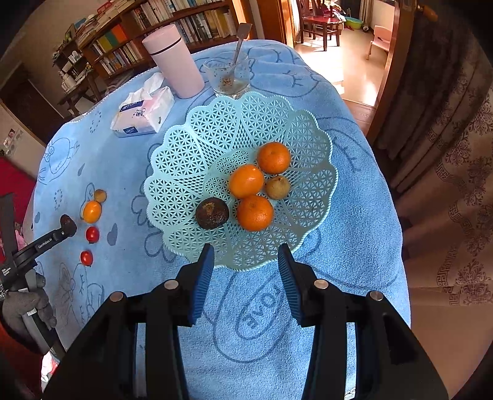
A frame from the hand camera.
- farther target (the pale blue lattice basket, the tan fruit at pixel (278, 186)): The pale blue lattice basket.
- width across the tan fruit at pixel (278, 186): 2.8 cm.
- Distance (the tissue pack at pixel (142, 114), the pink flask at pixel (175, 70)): 10.2 cm.
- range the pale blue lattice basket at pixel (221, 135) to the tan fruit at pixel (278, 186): 11.6 cm.
